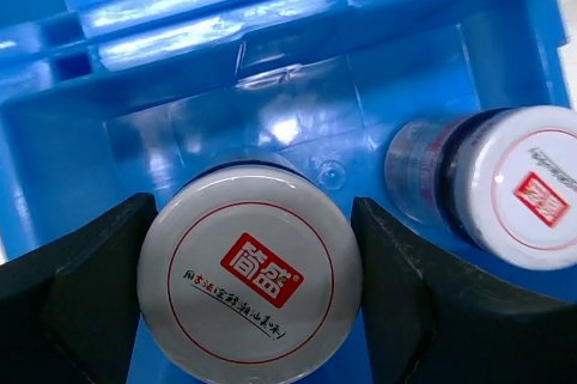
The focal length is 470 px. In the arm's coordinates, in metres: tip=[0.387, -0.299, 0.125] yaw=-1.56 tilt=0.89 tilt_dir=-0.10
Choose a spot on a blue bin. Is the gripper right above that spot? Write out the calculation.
Blue bin: at (141, 23)
Spot straight below the gripper: (252, 206)
Error right in the picture ~ -0.034 m
Error up in the picture ~ 0.056 m
Picture right, in the arm's axes = (cos(yaw), sin(yaw)) = (cos(-1.56), sin(-1.56)) = (0.011, -1.000)
Picture up, in the arm's axes = (-sin(yaw), cos(yaw)) = (1.000, 0.011)
Move = error right * picture right + error up * picture up = -0.034 * (0.011, -1.000) + 0.056 * (1.000, 0.011) = (0.056, 0.035) m
Target = tip + move = (0.387, -0.299) + (0.056, 0.035) = (0.443, -0.264) m
Length of the move = sqrt(0.056**2 + 0.035**2) = 0.066 m
Lined up (within 0.02 m)? 0.066 >= 0.02, so no
